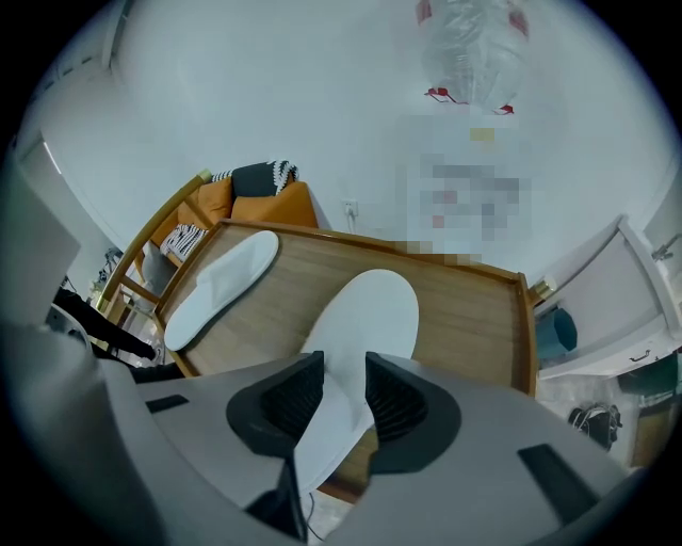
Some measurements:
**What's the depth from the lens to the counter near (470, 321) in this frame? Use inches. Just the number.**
6.2

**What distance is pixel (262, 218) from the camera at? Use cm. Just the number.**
62.3

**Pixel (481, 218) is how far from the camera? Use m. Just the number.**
0.336

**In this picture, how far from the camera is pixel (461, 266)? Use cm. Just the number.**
19.0

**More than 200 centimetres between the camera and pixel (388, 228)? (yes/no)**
No.

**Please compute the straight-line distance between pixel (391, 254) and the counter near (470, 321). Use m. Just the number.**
0.136

